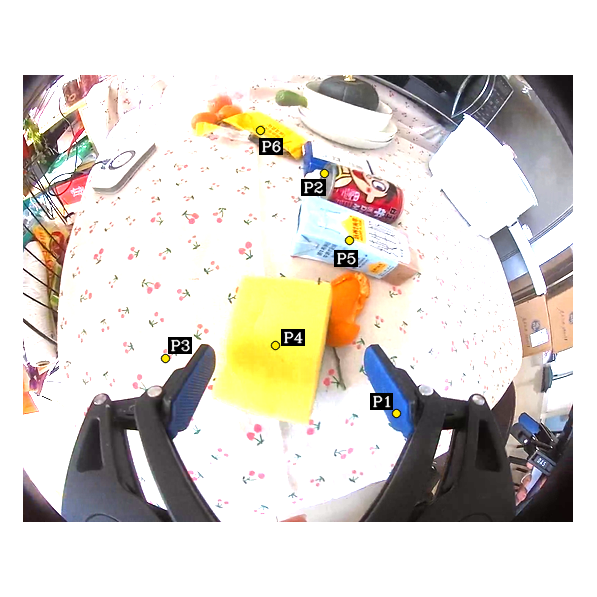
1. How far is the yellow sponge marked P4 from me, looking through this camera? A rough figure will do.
Roughly 117 millimetres from the viewpoint.
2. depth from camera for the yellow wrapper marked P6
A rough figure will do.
I'd say 224 millimetres.
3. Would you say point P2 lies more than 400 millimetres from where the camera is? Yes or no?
No
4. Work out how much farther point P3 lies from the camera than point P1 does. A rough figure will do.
Roughly 67 millimetres.
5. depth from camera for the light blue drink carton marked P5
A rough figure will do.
Estimated at 157 millimetres.
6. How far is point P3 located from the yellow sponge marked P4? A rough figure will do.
approx 89 millimetres
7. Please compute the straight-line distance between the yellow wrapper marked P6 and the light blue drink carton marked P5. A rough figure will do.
Estimated: 210 millimetres.
